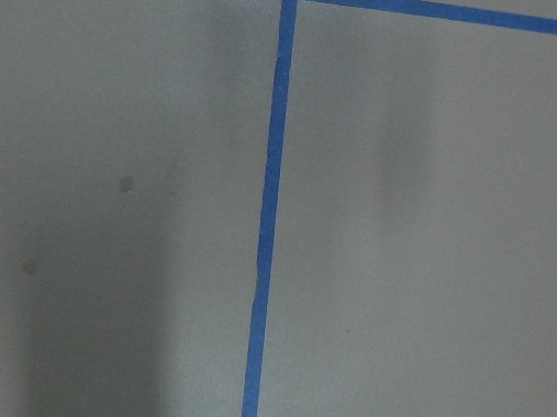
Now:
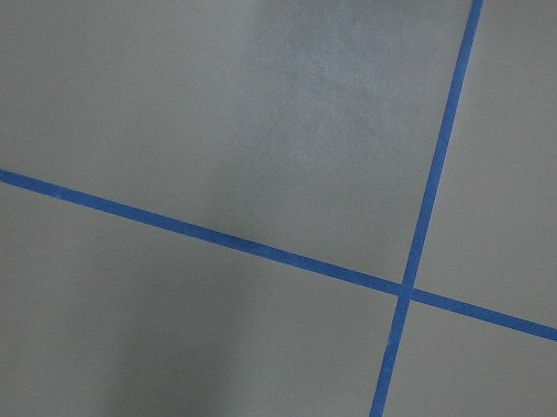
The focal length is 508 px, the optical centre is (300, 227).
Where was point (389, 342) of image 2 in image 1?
[279, 56]
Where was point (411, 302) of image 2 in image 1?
[299, 2]
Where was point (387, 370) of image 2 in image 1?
[281, 89]
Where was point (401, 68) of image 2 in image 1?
out of view
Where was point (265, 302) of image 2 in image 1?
[114, 29]
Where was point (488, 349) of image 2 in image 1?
[401, 45]
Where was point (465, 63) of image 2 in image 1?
out of view
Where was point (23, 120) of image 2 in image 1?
out of view
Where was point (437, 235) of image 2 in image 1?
out of view
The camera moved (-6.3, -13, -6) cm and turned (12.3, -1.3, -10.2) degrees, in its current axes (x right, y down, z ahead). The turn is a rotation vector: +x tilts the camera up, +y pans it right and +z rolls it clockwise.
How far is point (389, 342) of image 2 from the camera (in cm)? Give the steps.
In image 1: (279, 56)
Lens distortion: small
Without the rotation = (279, 56) rotated by (-12.3, 1.3, 10.2) degrees = (311, 170)
Shift in y = 170 - 342 = -172 px
Pixels from centre = 170 - 227 = -57 px
Depth = (focal length × move down - pixels from centre × move ahead) / shift = (508 × (-13) - (-57) × (-6)) / (-172) = (-6604 - 342) / (-172) = -6946 / (-172) = 40.4 cm
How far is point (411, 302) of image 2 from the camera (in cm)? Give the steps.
In image 1: (299, 2)
Lens distortion: small
Without the rotation = (299, 2) rotated by (-12.3, 1.3, 10.2) degrees = (338, 126)
Shift in y = 126 - 302 = -176 px
Pixels from centre = 126 - 227 = -101 px
Depth = (focal length × move down - pixels from centre × move ahead) / shift = (508 × (-13) - (-101) × (-6)) / (-176) = (-6604 - 606) / (-176) = -7210 / (-176) = 41.0 cm
